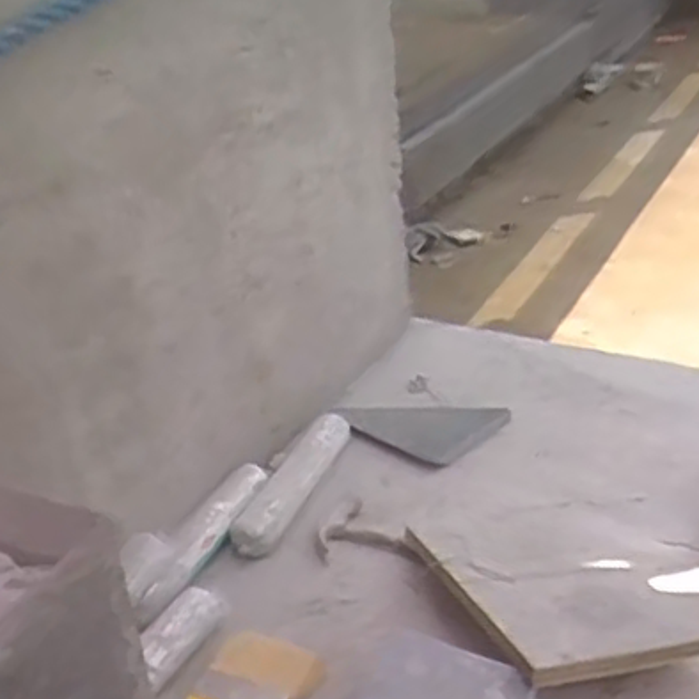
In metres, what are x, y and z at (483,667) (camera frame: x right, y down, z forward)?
(0.122, 0.290, 0.922)

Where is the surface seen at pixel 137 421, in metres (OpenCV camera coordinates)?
(-0.222, 0.076, 1.082)

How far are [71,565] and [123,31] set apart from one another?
0.64 meters

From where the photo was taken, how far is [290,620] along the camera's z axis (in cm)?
111.2

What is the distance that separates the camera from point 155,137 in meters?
1.07

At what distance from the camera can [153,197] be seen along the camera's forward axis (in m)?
1.08

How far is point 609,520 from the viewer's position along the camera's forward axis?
3.991 feet

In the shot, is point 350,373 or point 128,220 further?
point 350,373

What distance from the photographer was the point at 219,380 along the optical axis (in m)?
1.22

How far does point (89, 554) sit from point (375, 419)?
882 mm

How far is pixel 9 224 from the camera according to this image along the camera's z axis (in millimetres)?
923

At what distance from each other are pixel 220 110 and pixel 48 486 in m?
0.51

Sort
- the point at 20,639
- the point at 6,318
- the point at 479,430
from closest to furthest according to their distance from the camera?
the point at 20,639 < the point at 6,318 < the point at 479,430

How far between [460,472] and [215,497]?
0.32m

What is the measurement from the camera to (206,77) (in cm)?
119.8

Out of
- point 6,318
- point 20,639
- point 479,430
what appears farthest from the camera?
point 479,430

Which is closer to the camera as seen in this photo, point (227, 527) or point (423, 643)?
point (423, 643)

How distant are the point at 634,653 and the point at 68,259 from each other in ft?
2.13

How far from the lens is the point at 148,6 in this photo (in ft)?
3.45

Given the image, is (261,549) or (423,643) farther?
(261,549)

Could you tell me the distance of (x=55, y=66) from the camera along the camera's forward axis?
36.36 inches

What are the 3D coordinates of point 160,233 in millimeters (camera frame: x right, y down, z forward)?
(-202, -124, 1103)

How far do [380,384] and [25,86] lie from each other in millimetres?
775
